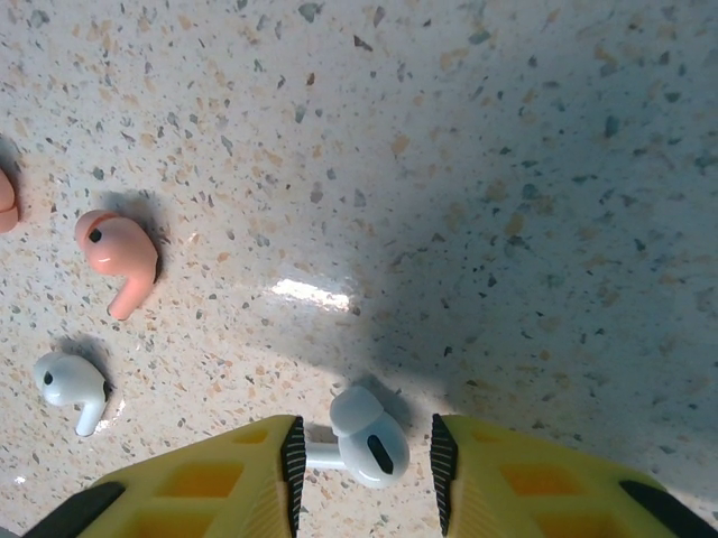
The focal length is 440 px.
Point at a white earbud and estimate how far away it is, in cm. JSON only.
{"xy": [65, 380], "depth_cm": 13.0}
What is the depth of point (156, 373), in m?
0.13
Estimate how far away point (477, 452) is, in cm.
7.1
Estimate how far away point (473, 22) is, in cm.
7.2
